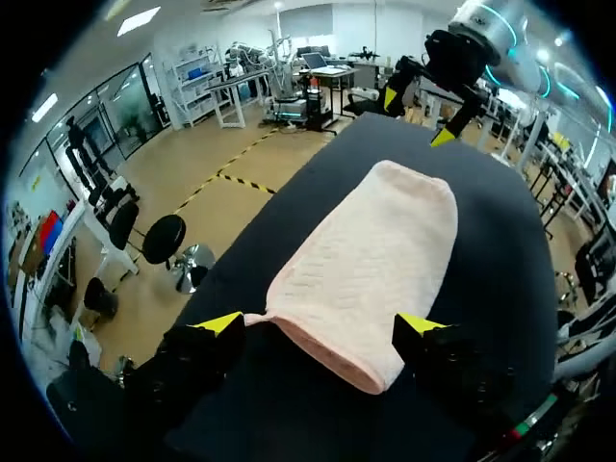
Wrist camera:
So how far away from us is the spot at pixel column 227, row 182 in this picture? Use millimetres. The depth at the spot at pixel column 227, row 182 is 1618 mm.
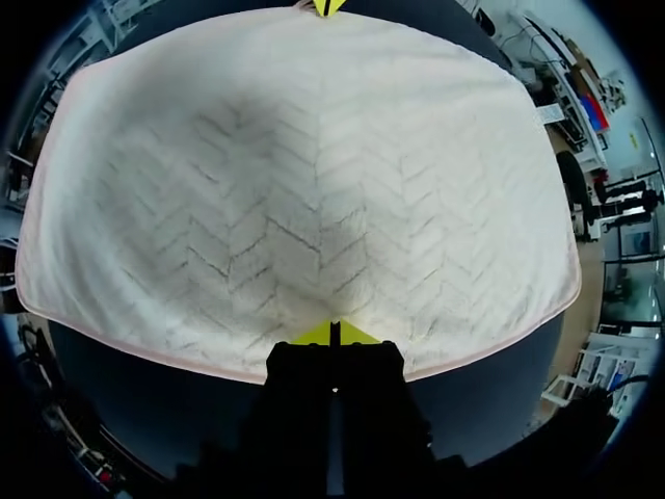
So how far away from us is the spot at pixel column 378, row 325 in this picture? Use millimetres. The depth at the spot at pixel column 378, row 325 is 117 mm.
